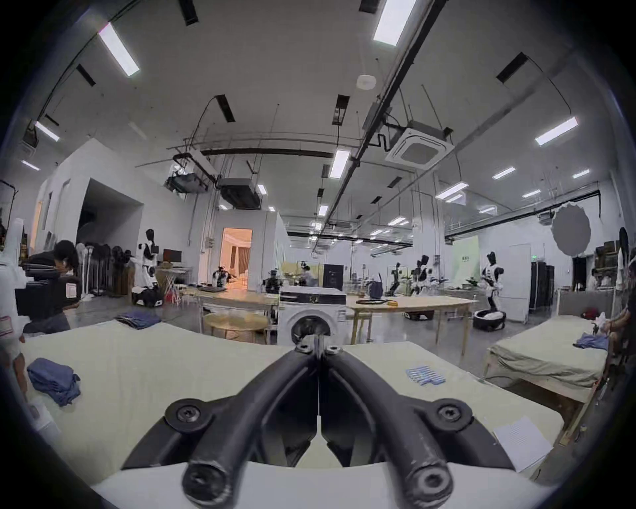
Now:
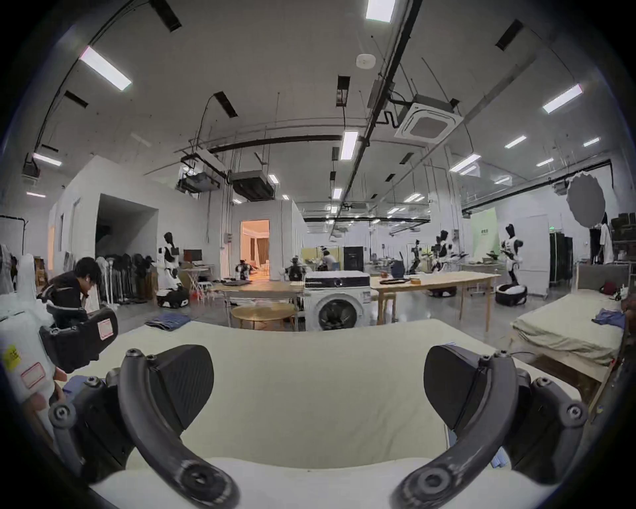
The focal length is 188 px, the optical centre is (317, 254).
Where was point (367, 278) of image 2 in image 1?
[343, 297]
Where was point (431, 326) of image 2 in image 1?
[406, 348]
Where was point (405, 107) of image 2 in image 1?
[399, 132]
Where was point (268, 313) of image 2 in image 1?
[241, 323]
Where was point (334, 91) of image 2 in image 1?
[332, 109]
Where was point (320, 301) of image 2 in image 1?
[294, 316]
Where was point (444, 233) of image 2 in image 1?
[425, 257]
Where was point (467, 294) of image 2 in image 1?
[444, 318]
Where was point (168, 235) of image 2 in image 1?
[150, 231]
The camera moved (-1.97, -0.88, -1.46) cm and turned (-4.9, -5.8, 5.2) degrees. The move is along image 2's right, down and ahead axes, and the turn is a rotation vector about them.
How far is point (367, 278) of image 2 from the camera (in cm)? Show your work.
In image 1: (343, 297)
Lens distortion: small
With the camera's turn undone = (343, 297) rotated by (4.9, 5.8, -5.2) degrees = (365, 278)
Disparity in x = 365 - 367 = -2 px, too small to triangulate
Depth by eye: about 162.6 cm
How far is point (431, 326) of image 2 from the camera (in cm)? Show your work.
In image 1: (406, 348)
Lens distortion: too large to triangulate
Depth by eye: about 100.8 cm
